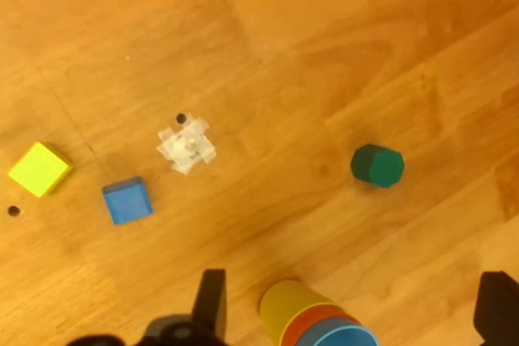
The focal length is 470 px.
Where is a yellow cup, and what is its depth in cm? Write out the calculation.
Position in the image: (289, 298)
Edges: (265, 332), (310, 289)
Span in the image = √((310 − 265)² + (332 − 289)²) = 62 px
True span ≈ 6.0 cm
Depth = focal length × true span ÷ span in the image = 470 × 6.0 ÷ 62 = 45.5 cm
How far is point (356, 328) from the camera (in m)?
0.39
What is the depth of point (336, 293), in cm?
52.3
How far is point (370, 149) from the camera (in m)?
0.46
